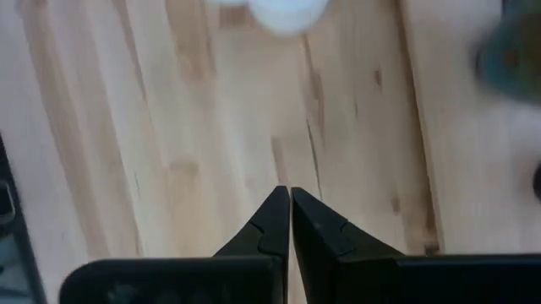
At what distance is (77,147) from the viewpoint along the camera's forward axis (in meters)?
0.33

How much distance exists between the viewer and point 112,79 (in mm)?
316

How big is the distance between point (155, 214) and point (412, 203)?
0.987ft

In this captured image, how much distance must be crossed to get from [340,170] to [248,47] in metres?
0.17

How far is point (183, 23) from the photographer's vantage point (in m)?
0.30

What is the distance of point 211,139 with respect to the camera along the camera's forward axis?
1.039ft

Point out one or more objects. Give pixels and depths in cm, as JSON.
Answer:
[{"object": "table", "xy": [245, 143], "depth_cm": 31.5}]

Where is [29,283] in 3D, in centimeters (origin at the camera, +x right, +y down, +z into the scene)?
(-30.5, 16.6, 34.6)

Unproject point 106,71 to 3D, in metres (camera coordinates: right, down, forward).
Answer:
(-0.189, -0.094, 0.315)

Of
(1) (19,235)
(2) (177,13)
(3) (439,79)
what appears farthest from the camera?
(1) (19,235)

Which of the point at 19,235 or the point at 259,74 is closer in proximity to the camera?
the point at 259,74

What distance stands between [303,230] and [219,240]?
265 mm

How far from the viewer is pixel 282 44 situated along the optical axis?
0.30 m

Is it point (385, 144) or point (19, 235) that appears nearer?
point (385, 144)

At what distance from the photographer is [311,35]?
0.980ft

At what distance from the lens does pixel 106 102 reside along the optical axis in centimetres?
31.9

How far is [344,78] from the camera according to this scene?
30.1cm

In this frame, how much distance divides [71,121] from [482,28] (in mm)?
443
